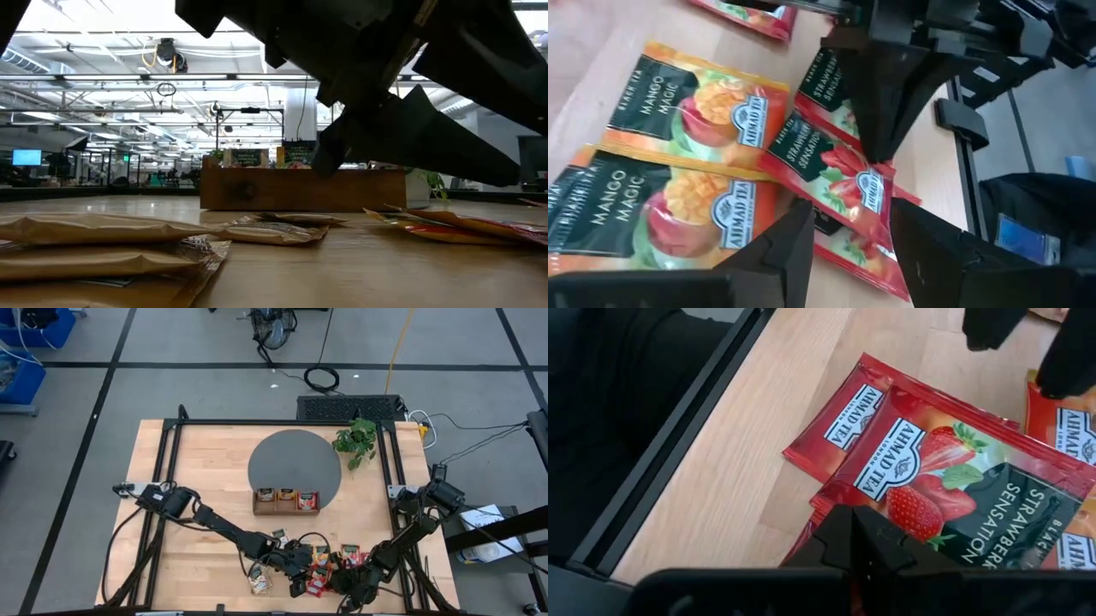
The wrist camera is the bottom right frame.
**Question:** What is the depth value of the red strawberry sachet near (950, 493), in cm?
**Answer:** 10.0 cm

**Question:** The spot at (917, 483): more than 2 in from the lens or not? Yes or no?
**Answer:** Yes

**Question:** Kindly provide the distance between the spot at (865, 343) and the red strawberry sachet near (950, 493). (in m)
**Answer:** 0.081 m

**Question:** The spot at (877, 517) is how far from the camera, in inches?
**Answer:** 3.6 in

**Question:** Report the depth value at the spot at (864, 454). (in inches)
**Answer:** 4.3 in

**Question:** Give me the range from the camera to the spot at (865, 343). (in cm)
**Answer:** 13.4 cm

